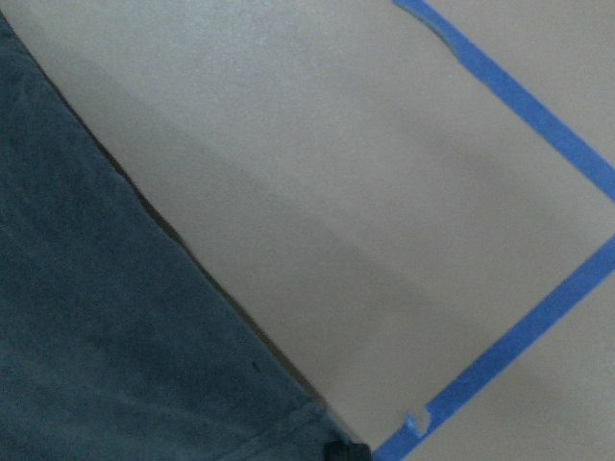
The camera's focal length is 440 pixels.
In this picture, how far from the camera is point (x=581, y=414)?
17.8 cm
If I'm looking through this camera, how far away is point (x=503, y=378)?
18.4 cm
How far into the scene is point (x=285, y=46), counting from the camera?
21.1 cm
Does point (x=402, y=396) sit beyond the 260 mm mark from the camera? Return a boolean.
false
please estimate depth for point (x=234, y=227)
20.9 cm
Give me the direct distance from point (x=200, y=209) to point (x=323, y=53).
9.4 cm
